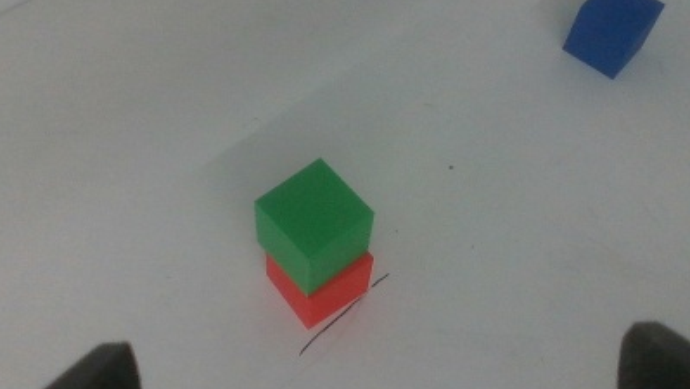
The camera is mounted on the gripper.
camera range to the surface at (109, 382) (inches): 4.2
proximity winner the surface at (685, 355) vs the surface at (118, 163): surface at (685, 355)
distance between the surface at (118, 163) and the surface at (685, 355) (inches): 21.0
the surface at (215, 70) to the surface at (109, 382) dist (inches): 21.7
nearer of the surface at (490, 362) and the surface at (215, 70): surface at (490, 362)
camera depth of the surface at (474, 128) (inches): 24.1
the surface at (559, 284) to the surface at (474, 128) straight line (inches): 5.6
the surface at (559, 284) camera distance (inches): 21.3
